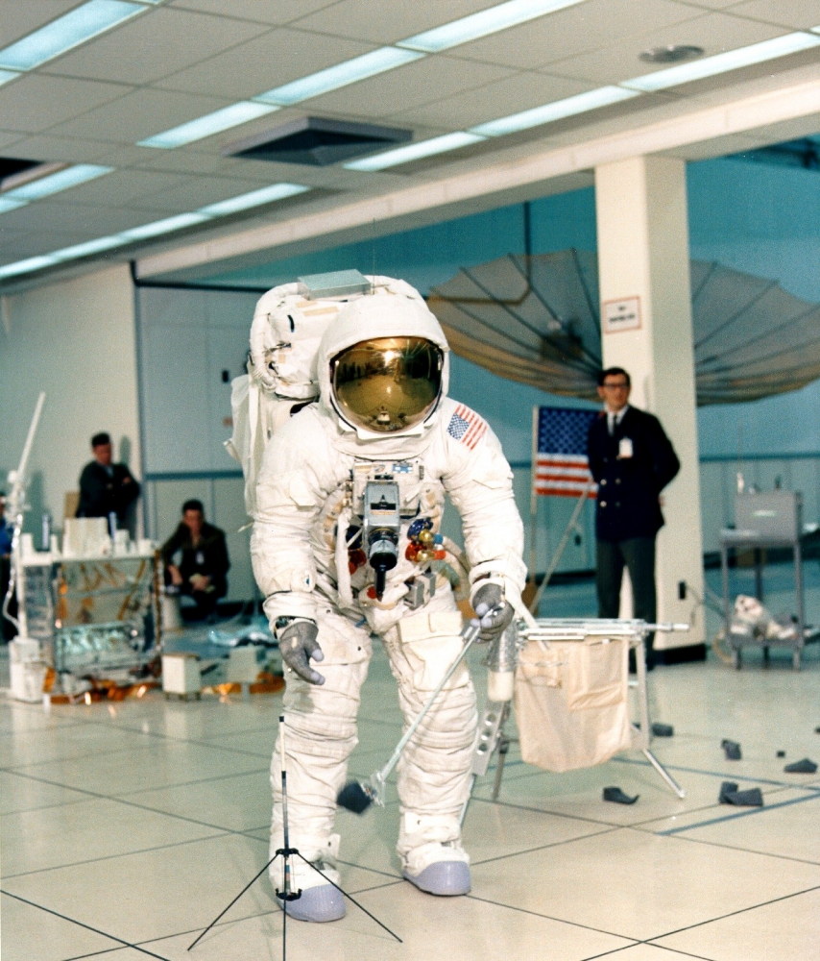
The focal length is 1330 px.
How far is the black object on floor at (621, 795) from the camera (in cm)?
446.5
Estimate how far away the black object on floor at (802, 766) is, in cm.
474.2
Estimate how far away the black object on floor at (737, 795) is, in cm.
430.5
